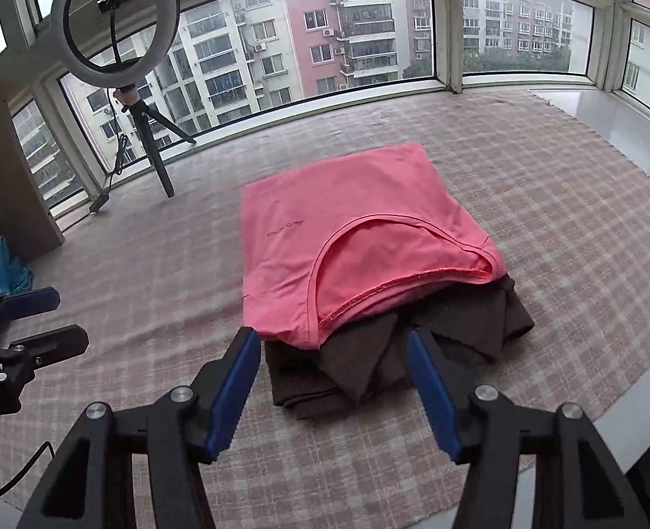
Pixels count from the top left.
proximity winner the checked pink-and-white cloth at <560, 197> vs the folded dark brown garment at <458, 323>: The folded dark brown garment
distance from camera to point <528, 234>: 32 centimeters
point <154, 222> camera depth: 46 centimeters
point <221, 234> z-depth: 41 centimeters
